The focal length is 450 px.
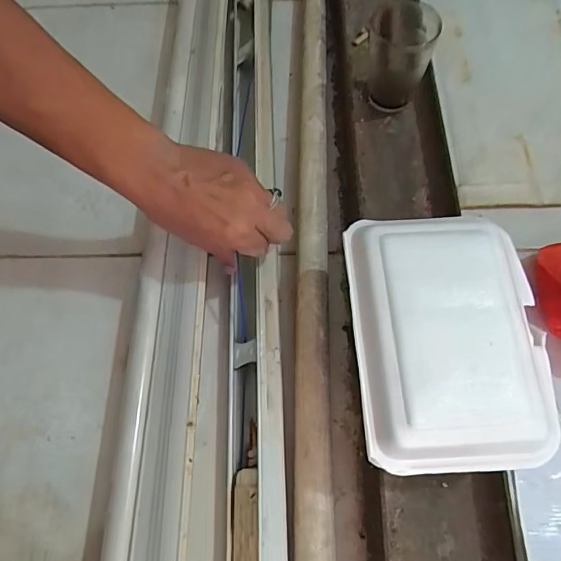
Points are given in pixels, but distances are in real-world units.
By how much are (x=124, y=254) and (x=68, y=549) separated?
27.1 cm

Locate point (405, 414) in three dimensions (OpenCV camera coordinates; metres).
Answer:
(0.079, 0.084, 0.281)

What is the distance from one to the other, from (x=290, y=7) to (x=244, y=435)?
54.9 cm

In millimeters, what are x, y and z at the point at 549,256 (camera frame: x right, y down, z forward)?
(248, -22, 409)

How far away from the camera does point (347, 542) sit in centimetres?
36.4

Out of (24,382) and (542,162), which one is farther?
(542,162)

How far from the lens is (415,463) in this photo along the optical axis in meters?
0.29

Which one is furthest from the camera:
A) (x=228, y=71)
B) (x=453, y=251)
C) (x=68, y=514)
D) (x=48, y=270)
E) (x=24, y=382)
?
(x=228, y=71)

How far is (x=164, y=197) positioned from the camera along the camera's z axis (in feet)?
1.08

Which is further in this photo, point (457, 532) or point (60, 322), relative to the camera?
point (60, 322)

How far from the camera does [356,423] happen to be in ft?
1.31

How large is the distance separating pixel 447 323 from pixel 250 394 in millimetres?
179

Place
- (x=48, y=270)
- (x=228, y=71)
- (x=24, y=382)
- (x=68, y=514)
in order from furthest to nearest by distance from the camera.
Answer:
(x=228, y=71) → (x=48, y=270) → (x=24, y=382) → (x=68, y=514)

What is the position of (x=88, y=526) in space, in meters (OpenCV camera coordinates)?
(-0.161, 0.206, 0.380)

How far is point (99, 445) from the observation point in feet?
1.32

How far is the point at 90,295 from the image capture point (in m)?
0.46

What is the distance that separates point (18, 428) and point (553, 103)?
0.67 m

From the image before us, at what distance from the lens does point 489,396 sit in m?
0.29

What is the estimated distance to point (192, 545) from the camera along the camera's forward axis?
37.0 centimetres

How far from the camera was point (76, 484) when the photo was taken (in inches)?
15.53

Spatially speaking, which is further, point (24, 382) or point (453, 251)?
point (24, 382)

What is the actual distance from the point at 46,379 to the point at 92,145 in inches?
9.51

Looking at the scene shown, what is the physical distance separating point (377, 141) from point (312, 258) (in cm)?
15.8
